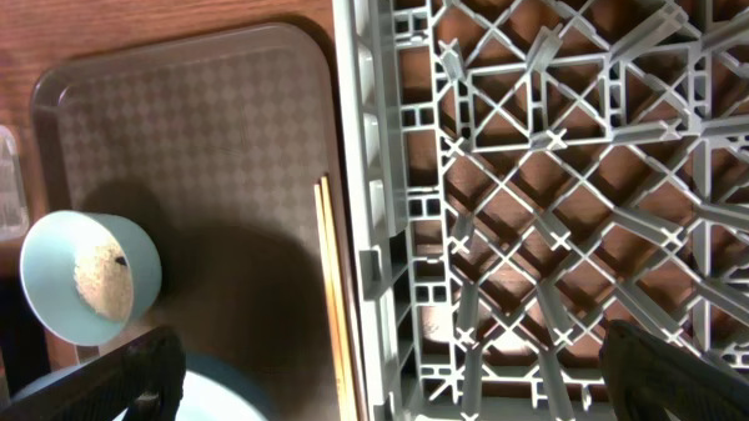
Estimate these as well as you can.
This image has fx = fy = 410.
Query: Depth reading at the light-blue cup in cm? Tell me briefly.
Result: That's 36.5 cm.
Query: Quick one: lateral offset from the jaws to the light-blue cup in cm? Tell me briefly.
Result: About 30.2 cm to the left, I think.
